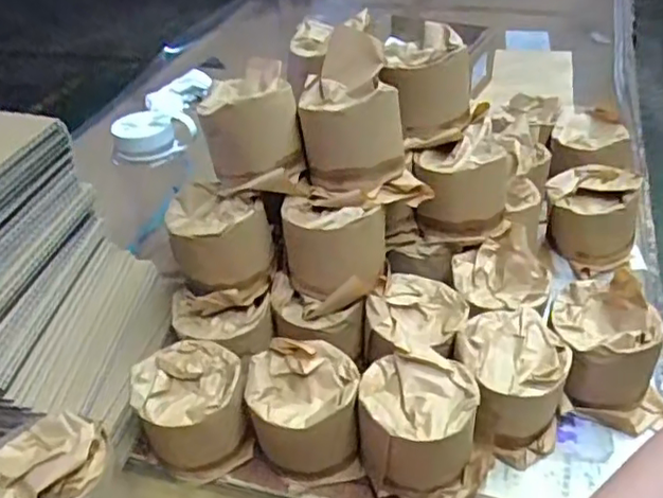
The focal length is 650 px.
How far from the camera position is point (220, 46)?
5.181ft

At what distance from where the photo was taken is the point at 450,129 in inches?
26.99

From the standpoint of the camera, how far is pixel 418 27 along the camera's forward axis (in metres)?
1.28

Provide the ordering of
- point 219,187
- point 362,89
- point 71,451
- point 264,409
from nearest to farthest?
1. point 71,451
2. point 264,409
3. point 362,89
4. point 219,187

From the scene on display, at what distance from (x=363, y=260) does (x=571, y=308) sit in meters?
0.20

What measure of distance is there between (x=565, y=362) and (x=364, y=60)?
0.32 meters

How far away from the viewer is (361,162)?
659mm

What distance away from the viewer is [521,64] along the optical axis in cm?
124.4

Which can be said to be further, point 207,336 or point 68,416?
point 207,336

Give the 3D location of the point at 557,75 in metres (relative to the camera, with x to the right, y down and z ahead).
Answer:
(0.438, -0.335, 1.266)

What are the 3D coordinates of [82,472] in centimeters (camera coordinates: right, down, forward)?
(-18.2, 16.2, 47.6)

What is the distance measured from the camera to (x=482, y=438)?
565 mm

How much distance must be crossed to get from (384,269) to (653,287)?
34.7cm

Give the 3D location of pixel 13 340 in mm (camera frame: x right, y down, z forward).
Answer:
(-270, 78, 556)

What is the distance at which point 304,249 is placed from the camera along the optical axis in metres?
0.60

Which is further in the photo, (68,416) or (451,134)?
(451,134)

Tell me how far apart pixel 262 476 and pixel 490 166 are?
14.45 inches

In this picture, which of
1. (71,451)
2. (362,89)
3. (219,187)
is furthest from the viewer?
(219,187)

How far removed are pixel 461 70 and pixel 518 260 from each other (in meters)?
0.21

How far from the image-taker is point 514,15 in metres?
1.65

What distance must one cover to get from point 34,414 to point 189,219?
0.22 meters

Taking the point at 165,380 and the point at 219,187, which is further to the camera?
the point at 219,187

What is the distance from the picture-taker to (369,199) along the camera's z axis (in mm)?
595
